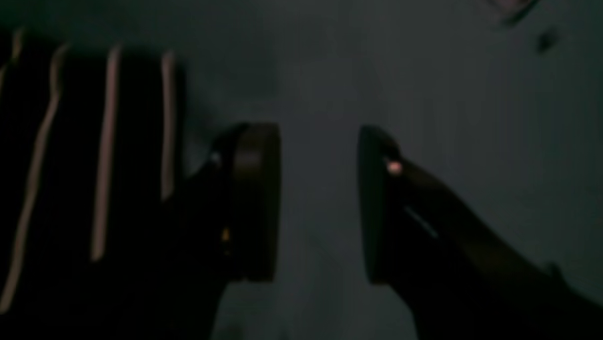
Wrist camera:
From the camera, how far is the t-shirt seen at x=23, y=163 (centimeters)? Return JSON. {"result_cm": 20.1}
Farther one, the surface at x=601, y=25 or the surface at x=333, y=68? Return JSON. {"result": "surface at x=601, y=25"}
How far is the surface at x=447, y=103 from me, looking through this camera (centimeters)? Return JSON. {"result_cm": 26.9}
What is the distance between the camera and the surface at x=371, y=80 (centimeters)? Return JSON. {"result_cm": 25.7}
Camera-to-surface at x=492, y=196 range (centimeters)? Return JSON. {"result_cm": 26.8}
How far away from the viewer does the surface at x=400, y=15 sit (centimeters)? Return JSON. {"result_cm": 27.1}
